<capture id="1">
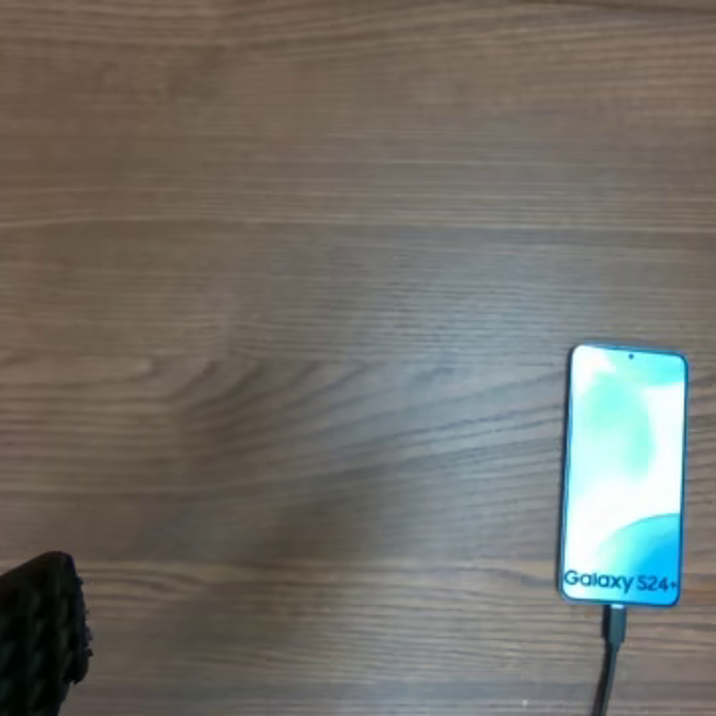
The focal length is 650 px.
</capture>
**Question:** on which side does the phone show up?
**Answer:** Right

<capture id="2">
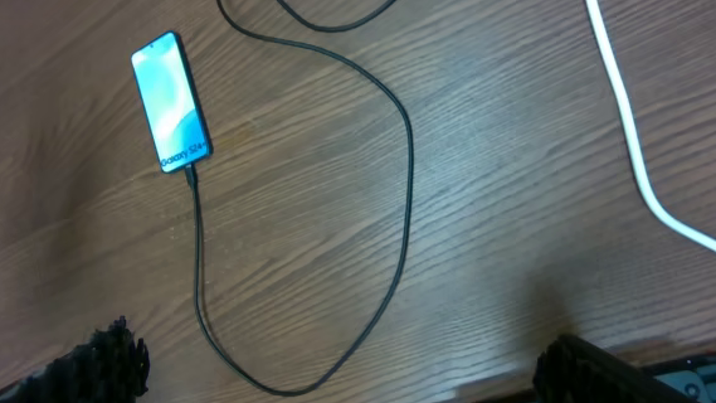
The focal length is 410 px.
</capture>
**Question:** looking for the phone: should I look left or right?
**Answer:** Left

